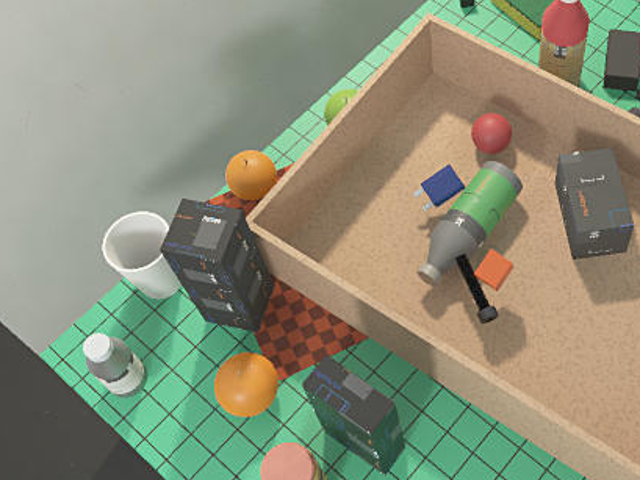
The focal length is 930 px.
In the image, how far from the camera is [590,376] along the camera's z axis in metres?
1.115

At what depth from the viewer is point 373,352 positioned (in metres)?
1.179

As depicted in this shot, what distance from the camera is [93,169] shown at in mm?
1524

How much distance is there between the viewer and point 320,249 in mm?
1252

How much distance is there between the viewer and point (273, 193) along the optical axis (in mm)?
1166

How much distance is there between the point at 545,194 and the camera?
1241 mm

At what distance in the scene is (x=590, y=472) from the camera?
1.039m

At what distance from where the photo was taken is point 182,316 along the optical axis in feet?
4.074
